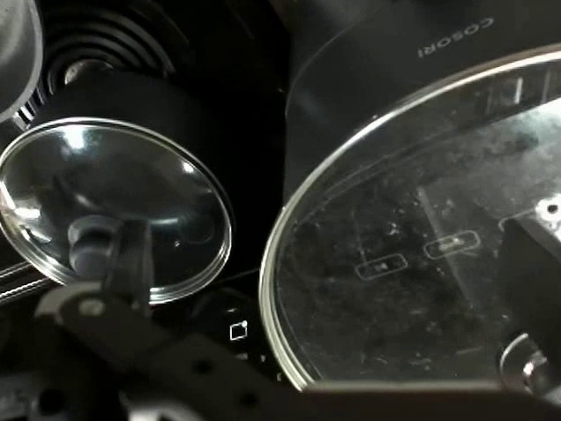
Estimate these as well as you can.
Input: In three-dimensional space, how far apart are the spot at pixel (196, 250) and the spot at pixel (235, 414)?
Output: Somewhere around 40.9 cm.
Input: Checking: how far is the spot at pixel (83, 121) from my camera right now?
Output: The camera is 42.3 cm from the spot at pixel (83, 121).
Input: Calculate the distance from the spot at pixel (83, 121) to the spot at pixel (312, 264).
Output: They're about 20.3 cm apart.
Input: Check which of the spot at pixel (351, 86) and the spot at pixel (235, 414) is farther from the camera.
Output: The spot at pixel (351, 86), it's more distant.
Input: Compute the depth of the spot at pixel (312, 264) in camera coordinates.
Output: It's 31.3 cm away.
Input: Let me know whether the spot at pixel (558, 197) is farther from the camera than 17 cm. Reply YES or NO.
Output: YES
